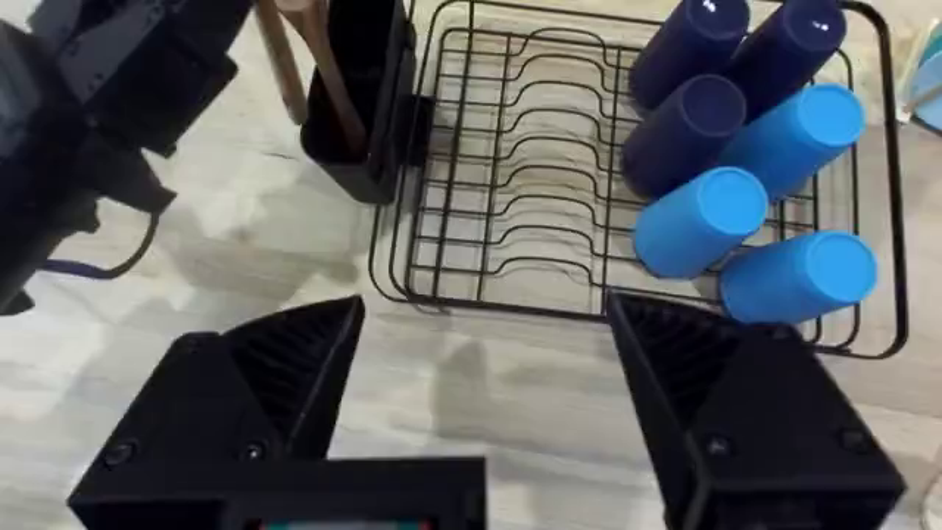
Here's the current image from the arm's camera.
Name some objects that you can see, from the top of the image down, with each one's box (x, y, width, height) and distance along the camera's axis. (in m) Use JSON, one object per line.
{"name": "black wire dish rack", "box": [369, 0, 539, 359], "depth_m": 0.511}
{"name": "dark blue cup", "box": [628, 0, 121, 109], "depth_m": 0.418}
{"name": "dark blue cup", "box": [723, 0, 123, 122], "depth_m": 0.430}
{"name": "wooden utensil", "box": [275, 0, 91, 153], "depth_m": 0.408}
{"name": "black utensil holder", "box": [302, 0, 115, 205], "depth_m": 0.470}
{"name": "dark blue cup", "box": [621, 75, 125, 124], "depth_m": 0.413}
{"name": "light blue cup", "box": [718, 84, 146, 116], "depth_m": 0.403}
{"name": "light blue cup", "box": [634, 166, 134, 112], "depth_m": 0.397}
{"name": "light blue cup", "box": [720, 231, 157, 93], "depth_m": 0.378}

